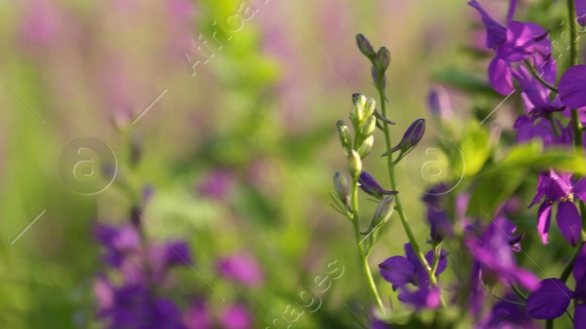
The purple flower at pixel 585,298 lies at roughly 31.0 cm from the camera.
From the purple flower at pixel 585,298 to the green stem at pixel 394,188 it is 5.6 cm.
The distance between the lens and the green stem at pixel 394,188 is 31.3 cm.
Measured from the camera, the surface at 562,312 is 29.7 cm away.
